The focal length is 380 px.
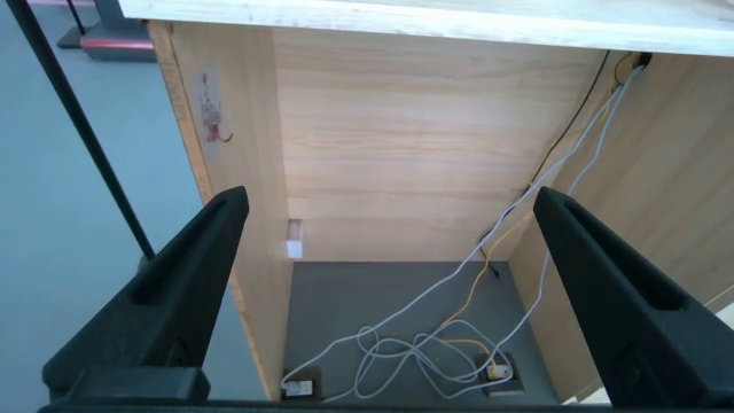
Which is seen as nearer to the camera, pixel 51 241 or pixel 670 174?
pixel 670 174

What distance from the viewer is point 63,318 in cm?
111.0

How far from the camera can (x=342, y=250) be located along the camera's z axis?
122.7cm

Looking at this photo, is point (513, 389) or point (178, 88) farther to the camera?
point (513, 389)

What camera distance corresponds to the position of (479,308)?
3.981 feet

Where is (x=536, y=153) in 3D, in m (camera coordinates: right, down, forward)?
(0.432, -0.179, 1.003)

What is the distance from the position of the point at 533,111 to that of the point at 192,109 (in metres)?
0.81

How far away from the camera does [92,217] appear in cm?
133.7

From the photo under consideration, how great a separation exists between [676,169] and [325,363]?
906 mm

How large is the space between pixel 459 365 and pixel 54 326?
3.716ft

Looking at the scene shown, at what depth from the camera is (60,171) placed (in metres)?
1.44

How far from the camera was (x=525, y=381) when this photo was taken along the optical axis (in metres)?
1.10

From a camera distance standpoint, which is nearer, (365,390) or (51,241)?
(365,390)

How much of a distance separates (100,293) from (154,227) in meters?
0.30

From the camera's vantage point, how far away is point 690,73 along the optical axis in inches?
27.61

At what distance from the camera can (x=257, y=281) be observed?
25.33 inches

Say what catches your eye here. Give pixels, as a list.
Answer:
- cables [436,343]

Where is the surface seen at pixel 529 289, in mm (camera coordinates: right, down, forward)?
(495, 206, 1204)
